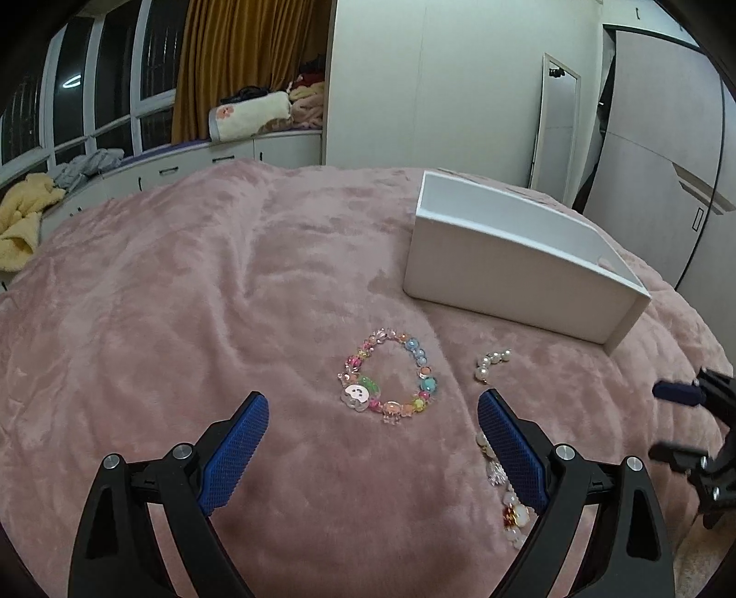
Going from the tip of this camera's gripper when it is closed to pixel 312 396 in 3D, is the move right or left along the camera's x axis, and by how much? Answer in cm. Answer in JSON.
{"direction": "left", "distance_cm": 3.8}

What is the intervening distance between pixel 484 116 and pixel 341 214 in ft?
4.265

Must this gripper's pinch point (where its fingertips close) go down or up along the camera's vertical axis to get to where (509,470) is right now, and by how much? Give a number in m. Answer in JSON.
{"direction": "down", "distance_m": 0.017}

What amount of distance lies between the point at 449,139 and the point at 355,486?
1.477 m

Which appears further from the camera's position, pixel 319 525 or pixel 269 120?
pixel 269 120

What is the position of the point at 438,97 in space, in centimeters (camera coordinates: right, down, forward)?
(31.6, -103.2, 99.9)

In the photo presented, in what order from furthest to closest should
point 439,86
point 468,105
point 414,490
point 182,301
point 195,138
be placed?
point 195,138, point 468,105, point 439,86, point 182,301, point 414,490

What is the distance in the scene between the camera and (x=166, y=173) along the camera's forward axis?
45.39 inches

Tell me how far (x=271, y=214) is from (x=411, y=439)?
37.1 cm

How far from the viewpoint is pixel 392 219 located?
1.421ft

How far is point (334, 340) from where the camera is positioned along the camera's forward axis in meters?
0.213

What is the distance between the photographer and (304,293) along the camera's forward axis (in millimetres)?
249

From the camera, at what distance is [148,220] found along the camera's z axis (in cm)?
30.7

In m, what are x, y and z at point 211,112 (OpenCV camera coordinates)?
(-0.854, -1.102, 1.036)

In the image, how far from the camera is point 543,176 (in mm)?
1400

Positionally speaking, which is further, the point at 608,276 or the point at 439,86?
the point at 439,86

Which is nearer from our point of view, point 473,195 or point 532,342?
point 532,342

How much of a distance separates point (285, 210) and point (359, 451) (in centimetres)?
36.5

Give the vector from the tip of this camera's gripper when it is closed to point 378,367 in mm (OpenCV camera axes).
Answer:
(6, 2, 73)

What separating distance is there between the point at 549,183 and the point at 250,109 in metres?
1.841

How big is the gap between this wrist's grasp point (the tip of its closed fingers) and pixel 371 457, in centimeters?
5.2

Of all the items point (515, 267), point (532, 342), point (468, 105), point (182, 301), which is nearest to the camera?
point (182, 301)

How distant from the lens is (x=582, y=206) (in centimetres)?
149.8

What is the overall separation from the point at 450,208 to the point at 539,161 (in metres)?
1.514

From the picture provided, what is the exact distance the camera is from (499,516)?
135mm

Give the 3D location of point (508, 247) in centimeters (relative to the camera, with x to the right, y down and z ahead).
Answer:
(12.2, -6.2, 22.4)

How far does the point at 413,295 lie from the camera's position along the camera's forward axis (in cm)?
29.4
